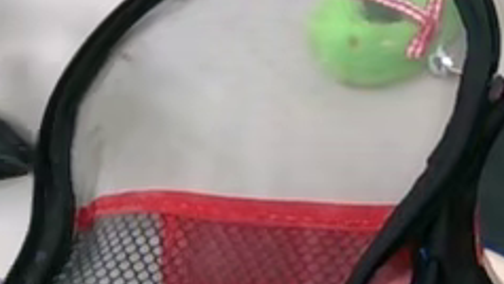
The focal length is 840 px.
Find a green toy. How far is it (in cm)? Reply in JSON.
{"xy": [388, 28], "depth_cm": 32.3}
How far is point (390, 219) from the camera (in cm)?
26.4
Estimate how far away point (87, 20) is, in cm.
38.4
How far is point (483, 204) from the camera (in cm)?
26.2
